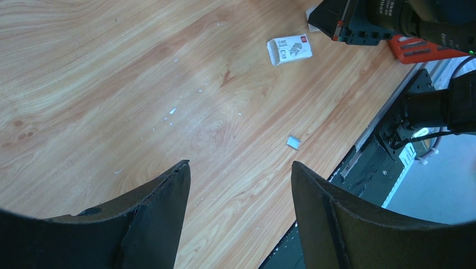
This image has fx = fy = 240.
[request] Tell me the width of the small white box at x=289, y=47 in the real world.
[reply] about 3.1 cm
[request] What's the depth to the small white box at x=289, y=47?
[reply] about 30.3 cm
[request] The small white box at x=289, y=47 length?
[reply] about 5.6 cm
